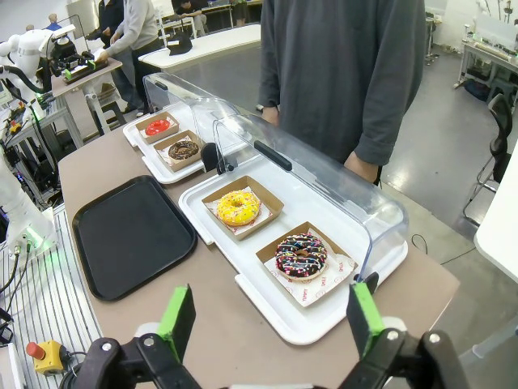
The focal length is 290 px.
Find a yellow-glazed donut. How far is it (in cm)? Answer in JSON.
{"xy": [238, 207], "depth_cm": 61.8}
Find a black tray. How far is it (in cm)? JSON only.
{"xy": [133, 234], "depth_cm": 63.7}
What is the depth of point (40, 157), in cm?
202.5
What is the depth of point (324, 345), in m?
0.422
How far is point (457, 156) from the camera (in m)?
2.023
